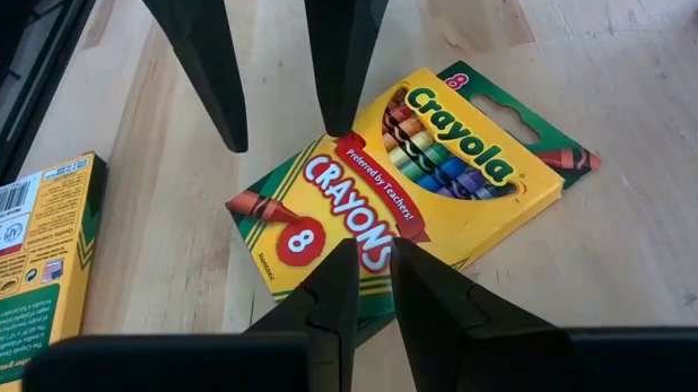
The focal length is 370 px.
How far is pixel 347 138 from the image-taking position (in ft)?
0.454

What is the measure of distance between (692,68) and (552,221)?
7.8 centimetres

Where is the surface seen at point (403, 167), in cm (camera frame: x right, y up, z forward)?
(1.9, 1.0, 12.6)

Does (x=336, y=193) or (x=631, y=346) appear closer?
(x=631, y=346)

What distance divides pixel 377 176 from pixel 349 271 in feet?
0.165

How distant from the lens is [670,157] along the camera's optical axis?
118 millimetres

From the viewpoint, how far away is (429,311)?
80 mm

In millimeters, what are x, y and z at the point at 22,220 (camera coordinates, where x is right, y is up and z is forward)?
(-154, -12, 171)

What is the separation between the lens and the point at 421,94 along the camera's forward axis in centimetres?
13.8

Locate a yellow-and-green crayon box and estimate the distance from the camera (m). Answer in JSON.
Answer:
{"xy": [438, 164], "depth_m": 0.123}

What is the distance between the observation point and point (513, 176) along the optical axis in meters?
0.115

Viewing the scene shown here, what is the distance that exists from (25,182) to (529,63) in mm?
244

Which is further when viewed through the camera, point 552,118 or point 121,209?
point 121,209

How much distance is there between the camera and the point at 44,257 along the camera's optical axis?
15.6 centimetres

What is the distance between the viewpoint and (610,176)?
0.119 m

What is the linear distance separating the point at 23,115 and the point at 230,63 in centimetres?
21.5

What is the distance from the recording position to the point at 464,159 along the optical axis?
0.399 feet

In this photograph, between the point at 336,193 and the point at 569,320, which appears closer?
the point at 569,320
